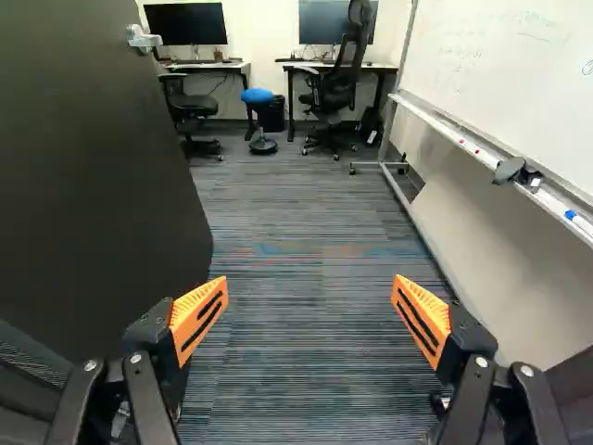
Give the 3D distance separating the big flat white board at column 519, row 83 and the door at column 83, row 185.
1247 millimetres.
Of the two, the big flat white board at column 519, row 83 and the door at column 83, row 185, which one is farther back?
The big flat white board.
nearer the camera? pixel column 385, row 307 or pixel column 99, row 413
Pixel column 99, row 413.
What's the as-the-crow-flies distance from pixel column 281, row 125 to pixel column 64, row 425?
3379 millimetres.
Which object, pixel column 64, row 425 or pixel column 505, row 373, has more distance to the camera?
Pixel column 505, row 373.
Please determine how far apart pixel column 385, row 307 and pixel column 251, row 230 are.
957 millimetres.
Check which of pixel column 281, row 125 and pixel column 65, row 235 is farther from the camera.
Pixel column 281, row 125.
